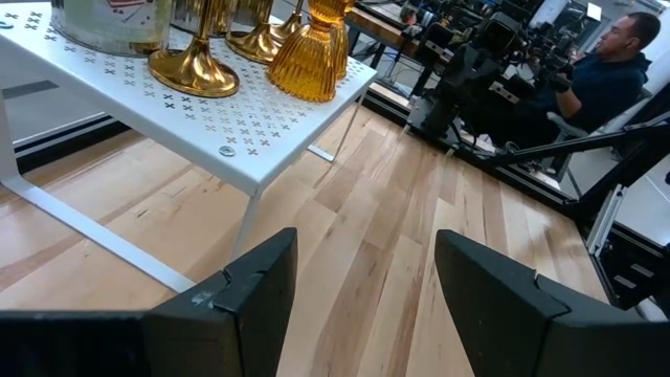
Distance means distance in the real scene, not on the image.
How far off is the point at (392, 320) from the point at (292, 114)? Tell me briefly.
Approximately 23.8 centimetres.
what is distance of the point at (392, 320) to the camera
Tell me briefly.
Its depth is about 36.2 centimetres.
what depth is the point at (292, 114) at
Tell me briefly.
The camera is 28.0 centimetres from the point at (292, 114).
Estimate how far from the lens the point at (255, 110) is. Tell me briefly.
I'd estimate 26.2 centimetres.
